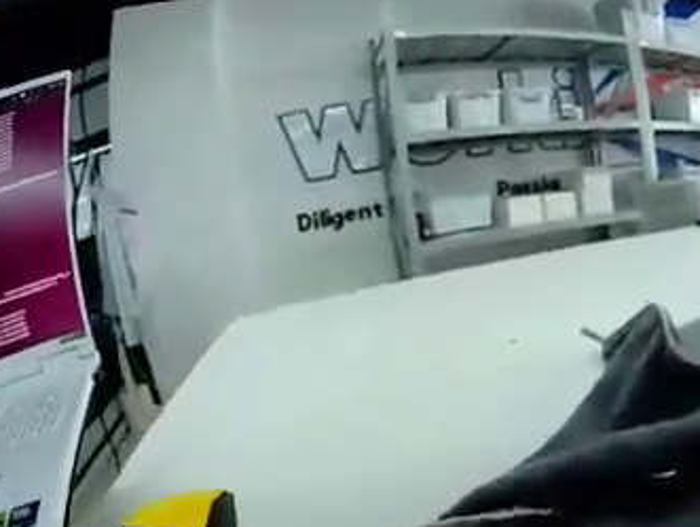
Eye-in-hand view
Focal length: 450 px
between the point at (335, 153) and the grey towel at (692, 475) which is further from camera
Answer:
point at (335, 153)
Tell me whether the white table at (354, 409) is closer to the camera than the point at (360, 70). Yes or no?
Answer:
yes
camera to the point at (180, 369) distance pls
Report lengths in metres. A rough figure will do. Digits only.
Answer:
2.57
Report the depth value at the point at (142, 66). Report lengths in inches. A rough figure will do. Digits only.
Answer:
94
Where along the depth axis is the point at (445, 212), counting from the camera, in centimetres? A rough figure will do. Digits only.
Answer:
248
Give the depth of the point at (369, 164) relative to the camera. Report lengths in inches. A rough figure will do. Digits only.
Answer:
108
